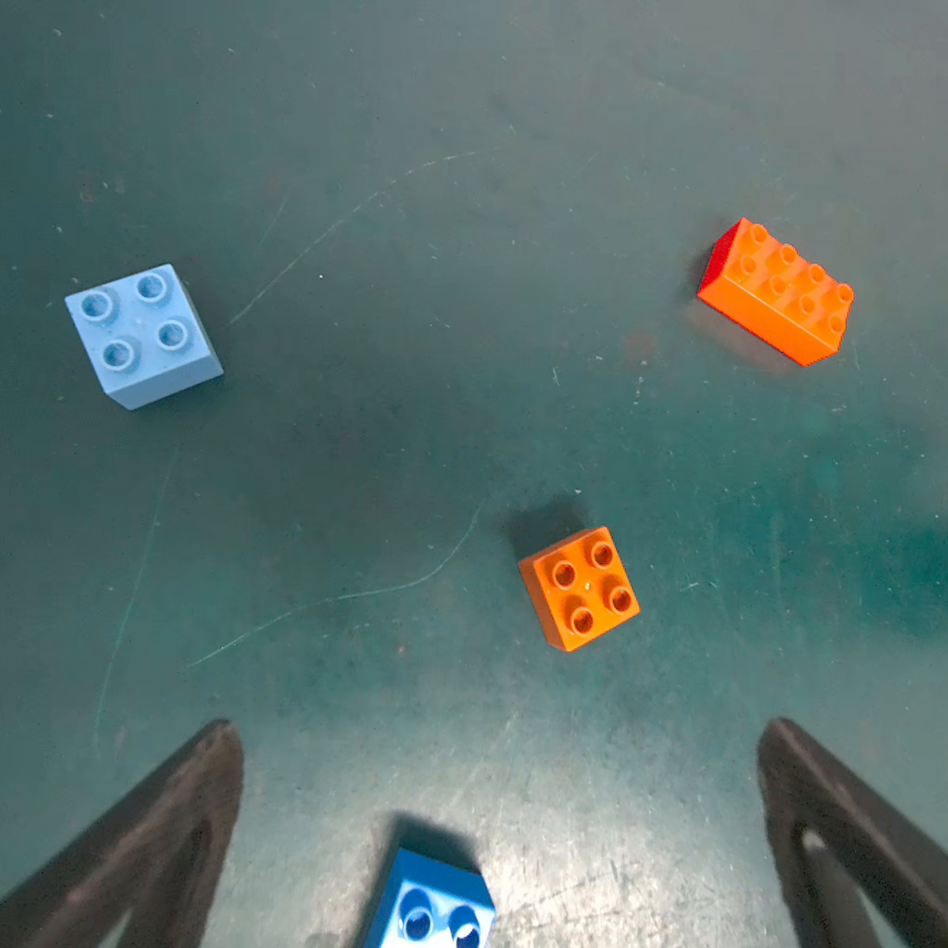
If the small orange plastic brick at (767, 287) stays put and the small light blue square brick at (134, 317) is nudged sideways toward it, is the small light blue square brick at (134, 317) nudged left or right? right
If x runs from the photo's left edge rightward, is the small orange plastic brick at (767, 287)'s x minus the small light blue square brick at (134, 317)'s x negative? no
